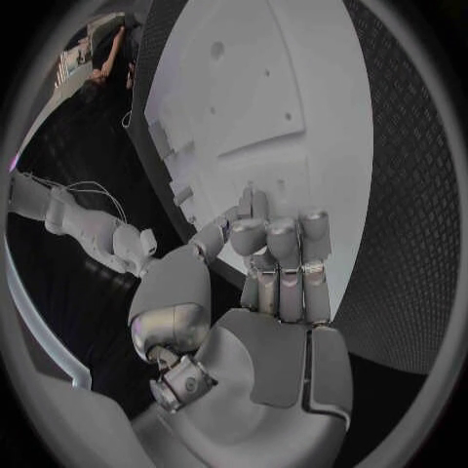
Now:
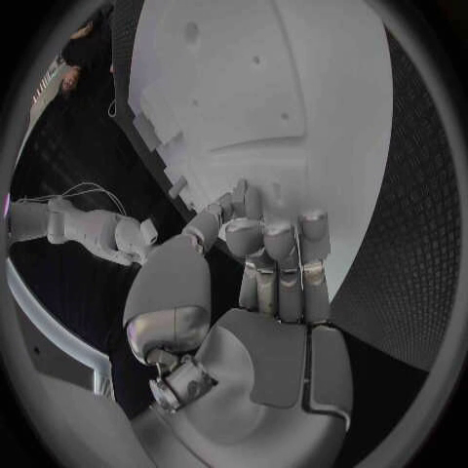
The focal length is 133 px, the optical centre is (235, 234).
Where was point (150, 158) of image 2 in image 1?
[157, 171]
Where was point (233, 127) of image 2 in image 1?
[243, 130]
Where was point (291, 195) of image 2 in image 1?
[293, 190]
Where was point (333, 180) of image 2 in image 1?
[331, 172]
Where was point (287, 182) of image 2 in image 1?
[289, 178]
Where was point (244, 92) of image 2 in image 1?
[255, 98]
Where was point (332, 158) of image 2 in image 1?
[328, 150]
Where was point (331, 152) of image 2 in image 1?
[327, 145]
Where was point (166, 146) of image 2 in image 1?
[176, 156]
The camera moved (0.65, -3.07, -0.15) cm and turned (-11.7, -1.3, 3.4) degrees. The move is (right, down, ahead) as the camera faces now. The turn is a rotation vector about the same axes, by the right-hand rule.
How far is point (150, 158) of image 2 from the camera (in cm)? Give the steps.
Same point in image 1: (157, 171)
Lens distortion: too large to triangulate
Depth ~ 35.7 cm
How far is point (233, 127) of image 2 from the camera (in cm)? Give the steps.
Same point in image 1: (243, 130)
Lens distortion: too large to triangulate
Depth ~ 9.2 cm
